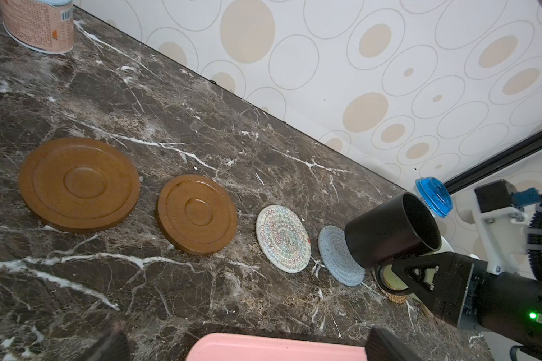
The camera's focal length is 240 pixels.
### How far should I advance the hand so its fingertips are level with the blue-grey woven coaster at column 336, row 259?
0.274 metres

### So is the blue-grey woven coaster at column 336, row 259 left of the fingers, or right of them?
right

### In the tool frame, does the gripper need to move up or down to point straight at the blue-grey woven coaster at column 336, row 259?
down

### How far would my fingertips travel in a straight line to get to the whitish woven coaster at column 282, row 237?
0.288 metres

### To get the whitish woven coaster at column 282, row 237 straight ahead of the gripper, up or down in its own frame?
down

